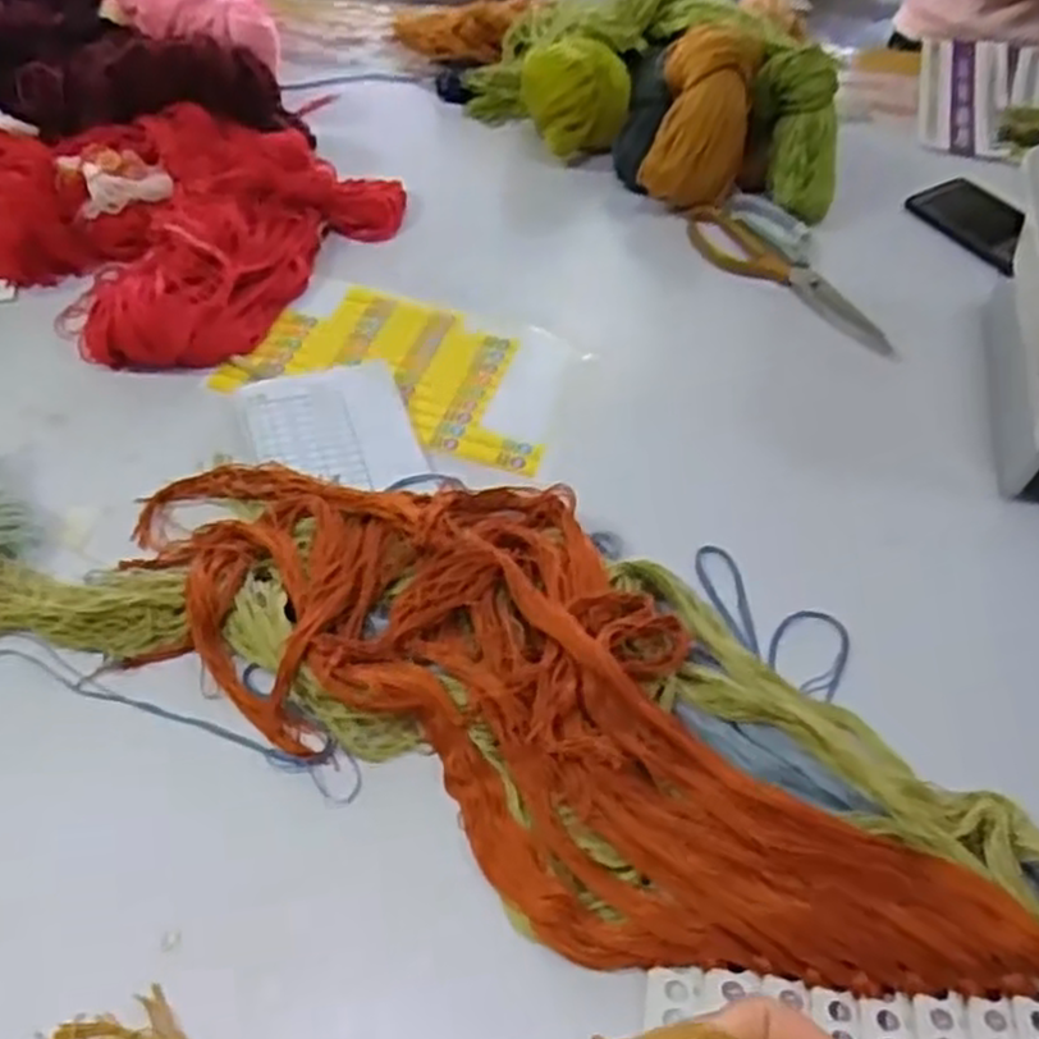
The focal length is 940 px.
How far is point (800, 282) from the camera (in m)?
0.774
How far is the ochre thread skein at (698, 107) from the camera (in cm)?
81.1
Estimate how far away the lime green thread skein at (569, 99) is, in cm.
85.5
